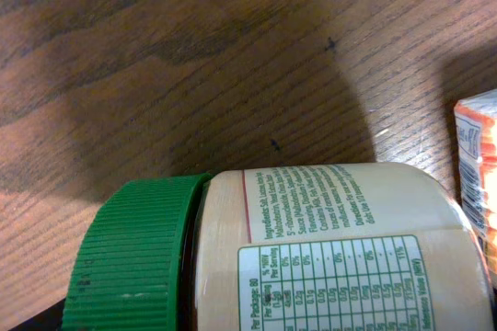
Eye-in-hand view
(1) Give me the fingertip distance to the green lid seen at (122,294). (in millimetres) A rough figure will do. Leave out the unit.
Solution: 48
